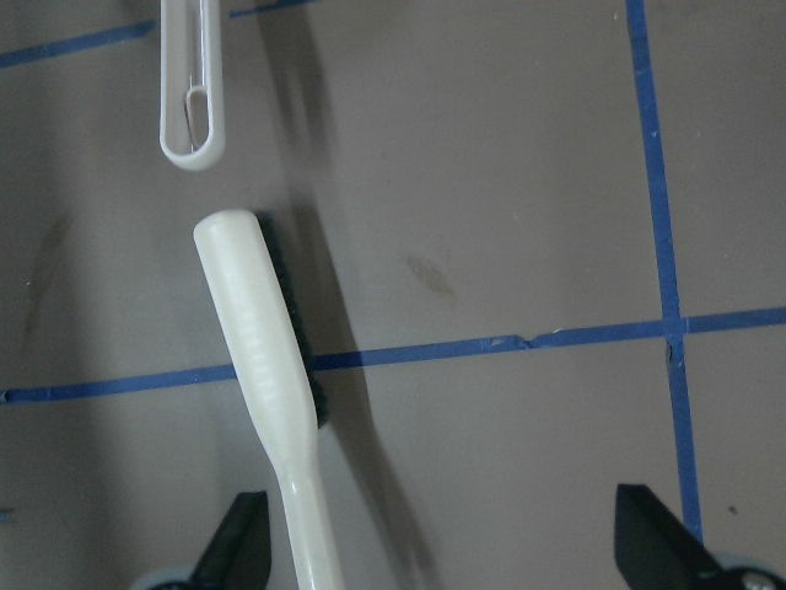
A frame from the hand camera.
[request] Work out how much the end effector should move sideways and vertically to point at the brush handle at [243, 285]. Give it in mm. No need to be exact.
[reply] left 98mm, up 45mm
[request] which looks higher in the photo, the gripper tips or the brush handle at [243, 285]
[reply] the brush handle at [243, 285]
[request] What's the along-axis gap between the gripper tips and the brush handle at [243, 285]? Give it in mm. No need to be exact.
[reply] approx. 168mm
